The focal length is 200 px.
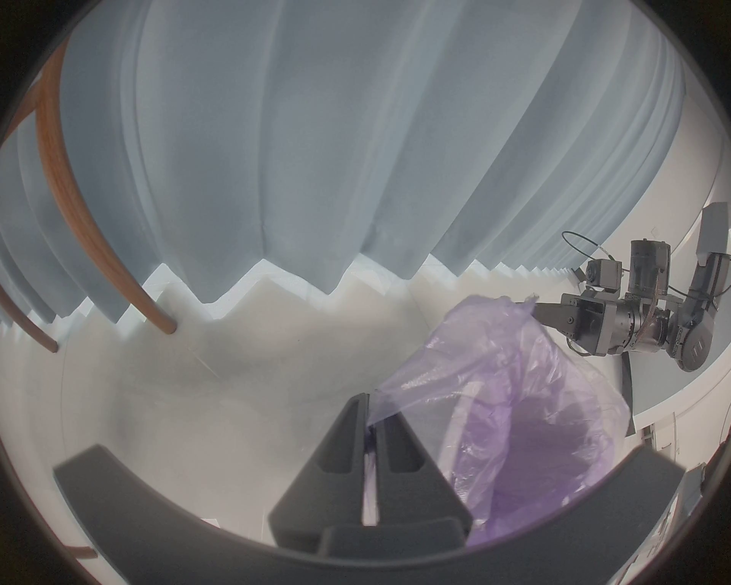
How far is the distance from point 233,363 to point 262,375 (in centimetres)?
5.1

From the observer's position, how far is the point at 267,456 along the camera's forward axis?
0.671 feet

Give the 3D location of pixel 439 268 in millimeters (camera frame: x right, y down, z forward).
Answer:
(219, -73, 558)

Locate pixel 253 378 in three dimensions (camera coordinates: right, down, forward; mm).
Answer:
(-172, 131, 265)

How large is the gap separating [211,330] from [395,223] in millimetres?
381

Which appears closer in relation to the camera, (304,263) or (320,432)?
(320,432)

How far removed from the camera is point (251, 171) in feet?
0.717

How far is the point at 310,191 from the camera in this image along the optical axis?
227 millimetres

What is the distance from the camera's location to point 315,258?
30.8cm

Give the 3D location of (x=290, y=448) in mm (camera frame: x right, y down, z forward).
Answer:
(-106, 220, 223)

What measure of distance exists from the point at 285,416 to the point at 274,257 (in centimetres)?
27.4

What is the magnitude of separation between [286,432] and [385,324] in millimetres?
263

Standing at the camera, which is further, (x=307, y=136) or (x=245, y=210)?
(x=245, y=210)

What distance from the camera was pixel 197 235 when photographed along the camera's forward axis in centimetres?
19.2

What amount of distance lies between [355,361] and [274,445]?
0.186m

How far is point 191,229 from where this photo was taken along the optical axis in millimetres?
180

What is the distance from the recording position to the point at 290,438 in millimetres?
231

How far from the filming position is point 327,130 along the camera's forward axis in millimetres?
167

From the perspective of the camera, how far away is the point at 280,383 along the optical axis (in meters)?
0.274

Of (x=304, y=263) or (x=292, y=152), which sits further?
(x=304, y=263)

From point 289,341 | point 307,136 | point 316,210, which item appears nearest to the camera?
point 307,136

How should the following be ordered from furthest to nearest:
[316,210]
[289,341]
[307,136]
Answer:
[289,341], [316,210], [307,136]

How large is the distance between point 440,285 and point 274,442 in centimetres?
50.4
